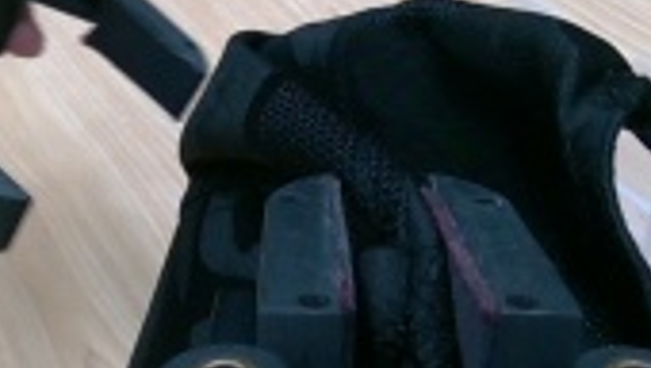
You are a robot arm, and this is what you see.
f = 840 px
Input: how far away is the spot at pixel (89, 201) from the camera in this shot
A) 142.2 centimeters
B) 40.0 centimeters
C) 75.5 centimeters
D) 21.2 centimeters
Output: B
Input: dist the spot at pixel (400, 162) to the spot at pixel (599, 178)?
A) 4.8 centimeters
B) 1.4 centimeters
C) 2.6 centimeters
Output: C
Input: How much distance separates the camera from the spot at pixel (591, 21)?
A) 23.0 centimeters
B) 50.0 centimeters
Output: B
Input: Along the viewing direction, how far away is the spot at pixel (400, 162)?
A) 11.1 centimeters
B) 16.7 centimeters
C) 7.4 centimeters
Output: A
Input: Give me the depth of the spot at pixel (434, 113).
A) 6.9 centimeters
B) 4.0 centimeters
C) 2.3 centimeters
D) 12.0 centimeters
Output: D
Input: Is the spot at pixel (522, 55) nearer than 30 centimeters to the camera or not?
A) No
B) Yes
Output: B
Input: Give the range difference of the spot at pixel (599, 178) relative to the spot at pixel (507, 300).
A) 4.5 centimeters
B) 9.8 centimeters
C) 2.1 centimeters
Output: C
